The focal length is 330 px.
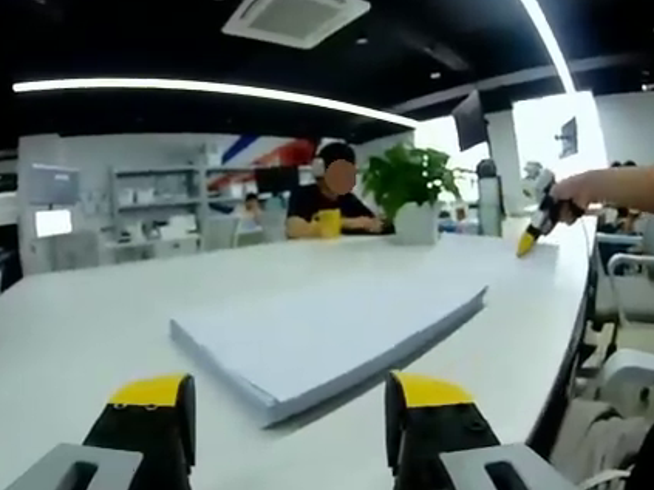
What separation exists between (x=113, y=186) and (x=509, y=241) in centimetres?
518.9

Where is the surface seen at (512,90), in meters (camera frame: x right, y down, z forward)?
(3.229, -2.545, 4.435)

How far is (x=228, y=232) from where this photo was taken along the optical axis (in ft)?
8.372

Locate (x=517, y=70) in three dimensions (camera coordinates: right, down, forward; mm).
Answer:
(3028, -2616, 3880)

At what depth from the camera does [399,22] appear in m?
2.816

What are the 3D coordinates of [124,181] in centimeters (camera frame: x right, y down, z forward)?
(-316.1, -100.7, 436.2)

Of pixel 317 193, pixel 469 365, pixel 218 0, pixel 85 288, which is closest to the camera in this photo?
pixel 469 365

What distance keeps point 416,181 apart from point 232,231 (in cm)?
192.9

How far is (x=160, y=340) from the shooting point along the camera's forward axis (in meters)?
0.303

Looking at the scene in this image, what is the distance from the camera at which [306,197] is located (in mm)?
1537

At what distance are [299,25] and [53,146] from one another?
416.5 cm

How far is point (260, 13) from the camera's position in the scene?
2086 mm

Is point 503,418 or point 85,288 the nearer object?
point 503,418

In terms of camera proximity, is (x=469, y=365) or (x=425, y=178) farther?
(x=425, y=178)

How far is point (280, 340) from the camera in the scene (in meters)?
0.259

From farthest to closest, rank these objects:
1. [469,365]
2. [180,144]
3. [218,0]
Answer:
[180,144] → [218,0] → [469,365]

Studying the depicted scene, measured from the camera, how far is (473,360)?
22.7 cm

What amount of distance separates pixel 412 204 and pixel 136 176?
490.0 centimetres

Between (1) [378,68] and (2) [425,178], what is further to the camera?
(1) [378,68]

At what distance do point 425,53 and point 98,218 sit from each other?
17.459ft

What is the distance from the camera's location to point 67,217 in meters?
2.265

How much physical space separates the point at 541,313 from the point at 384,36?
3742mm

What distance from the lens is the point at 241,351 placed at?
0.770 ft
